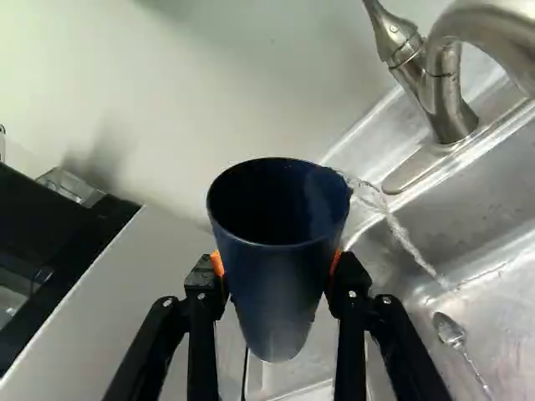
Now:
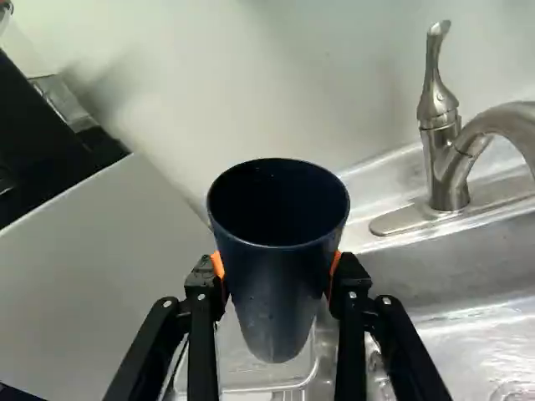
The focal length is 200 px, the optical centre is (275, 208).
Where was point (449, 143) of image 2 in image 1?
[424, 70]
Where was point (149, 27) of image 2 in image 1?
[111, 93]
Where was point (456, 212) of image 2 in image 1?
[469, 138]
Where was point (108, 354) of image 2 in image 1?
[176, 388]
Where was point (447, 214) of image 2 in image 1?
[460, 143]
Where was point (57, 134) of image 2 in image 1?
[74, 215]
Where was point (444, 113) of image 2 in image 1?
[405, 42]
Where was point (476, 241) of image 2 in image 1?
[503, 160]
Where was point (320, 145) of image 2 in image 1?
[303, 129]
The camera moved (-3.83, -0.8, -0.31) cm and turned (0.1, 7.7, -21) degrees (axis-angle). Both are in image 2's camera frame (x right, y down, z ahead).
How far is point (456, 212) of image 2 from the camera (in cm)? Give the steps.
Match in image 1: (469, 138)
Lens distortion: small
Corrected for the turn = (469, 138) rotated by (-0.1, -7.7, 21) degrees = (433, 208)
Disparity in x = 433 - 456 = -23 px
Pixels from centre = 433 - 275 = 158 px
Depth = (focal length * move right - pixels from centre * move ahead) / disparity = (200 * (-3.83) - 158 * (-0.31)) / (-23) = (-766 - (-48.98)) / (-23) = -717.02 / (-23) = 31.2 cm
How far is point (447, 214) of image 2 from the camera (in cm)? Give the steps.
Match in image 1: (460, 143)
Lens distortion: small
Corrected for the turn = (460, 143) rotated by (-0.1, -7.7, 21) degrees = (425, 209)
Disparity in x = 425 - 447 = -22 px
Pixels from centre = 425 - 275 = 150 px
Depth = (focal length * move right - pixels from centre * move ahead) / disparity = (200 * (-3.83) - 150 * (-0.31)) / (-22) = (-766 - (-46.5)) / (-22) = -719.5 / (-22) = 32.7 cm
